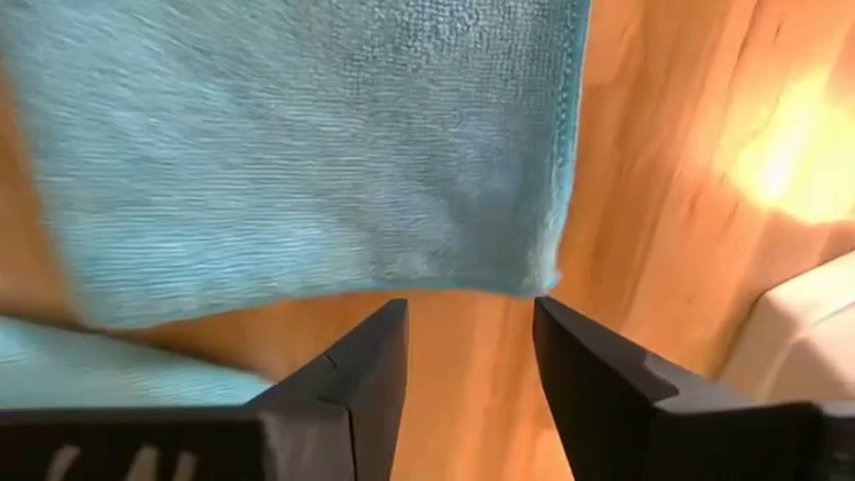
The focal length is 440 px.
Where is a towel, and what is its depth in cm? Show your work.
Pixel: (295, 148)
Opposite edges: (35, 163), (573, 163)
Size in the image = 573 − 35 = 538 px
Actual size ≈ 15.6 cm
Distance = focal length × actual size / size in the image = 440 × 15.6 / 538 = 12.8 cm
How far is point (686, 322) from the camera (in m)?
0.21
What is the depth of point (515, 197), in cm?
14.9
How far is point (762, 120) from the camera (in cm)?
17.0
